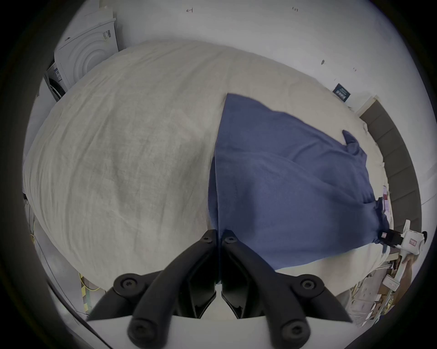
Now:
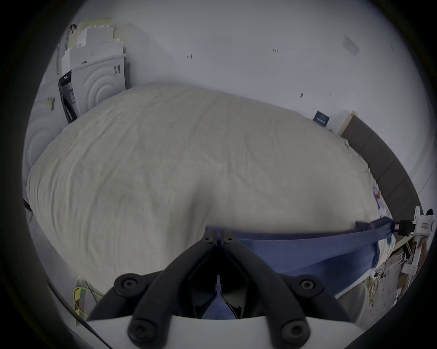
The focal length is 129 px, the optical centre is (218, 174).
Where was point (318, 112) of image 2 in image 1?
[339, 85]
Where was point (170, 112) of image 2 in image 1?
[157, 69]
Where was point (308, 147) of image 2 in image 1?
[328, 122]
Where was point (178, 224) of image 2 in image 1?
[147, 223]
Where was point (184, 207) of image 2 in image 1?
[154, 201]
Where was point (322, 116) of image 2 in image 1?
[343, 91]
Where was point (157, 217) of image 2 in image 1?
[124, 213]
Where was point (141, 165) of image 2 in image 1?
[110, 143]
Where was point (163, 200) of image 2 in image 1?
[131, 190]
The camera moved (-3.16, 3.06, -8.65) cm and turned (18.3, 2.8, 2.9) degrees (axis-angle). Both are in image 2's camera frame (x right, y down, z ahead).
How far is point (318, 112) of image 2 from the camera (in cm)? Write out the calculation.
Match in image 1: (339, 85)
Lens distortion: too large to triangulate
Estimated depth ≈ 87.8 cm
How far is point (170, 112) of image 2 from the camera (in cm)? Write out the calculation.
Match in image 1: (157, 69)
Lens distortion: too large to triangulate
Estimated depth ≈ 45.6 cm
